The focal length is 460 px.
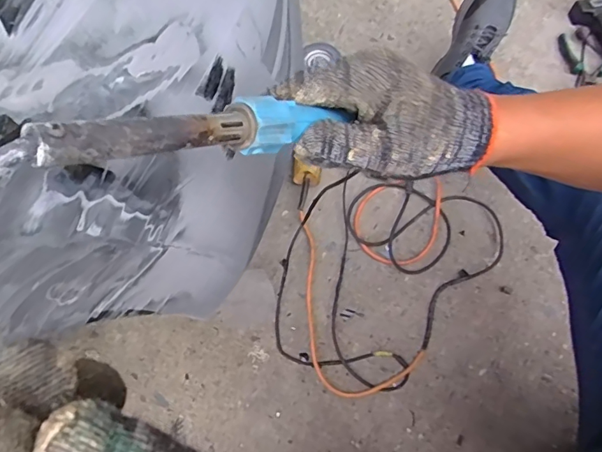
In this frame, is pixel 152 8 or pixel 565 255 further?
pixel 565 255

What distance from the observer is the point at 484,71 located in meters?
0.846

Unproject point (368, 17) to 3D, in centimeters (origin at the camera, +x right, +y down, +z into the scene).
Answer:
(16.4, -50.2, 111.4)

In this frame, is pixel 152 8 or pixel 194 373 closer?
pixel 152 8

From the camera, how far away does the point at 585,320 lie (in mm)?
553

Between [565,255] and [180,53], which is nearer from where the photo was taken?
[180,53]

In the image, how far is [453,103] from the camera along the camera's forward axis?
27.5cm

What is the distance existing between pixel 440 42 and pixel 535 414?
2.663ft

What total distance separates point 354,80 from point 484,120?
0.087m

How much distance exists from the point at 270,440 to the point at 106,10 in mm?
720

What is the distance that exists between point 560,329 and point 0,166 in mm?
882

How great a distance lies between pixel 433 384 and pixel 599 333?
31.4 centimetres

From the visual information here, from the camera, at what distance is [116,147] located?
6.77 inches

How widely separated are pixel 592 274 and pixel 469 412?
0.335 m

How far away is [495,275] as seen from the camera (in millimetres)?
846

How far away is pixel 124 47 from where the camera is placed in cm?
19.3

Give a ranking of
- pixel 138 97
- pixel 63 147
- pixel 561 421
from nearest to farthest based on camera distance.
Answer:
pixel 63 147 < pixel 138 97 < pixel 561 421

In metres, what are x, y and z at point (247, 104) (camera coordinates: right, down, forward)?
(-0.026, -0.060, 0.227)

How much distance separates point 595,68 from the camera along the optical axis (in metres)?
0.989

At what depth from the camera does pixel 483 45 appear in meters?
0.855

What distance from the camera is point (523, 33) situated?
1.066 meters

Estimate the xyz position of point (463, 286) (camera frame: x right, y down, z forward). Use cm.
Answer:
(29.6, 11.1, 84.3)

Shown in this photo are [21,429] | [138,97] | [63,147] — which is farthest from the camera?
[138,97]
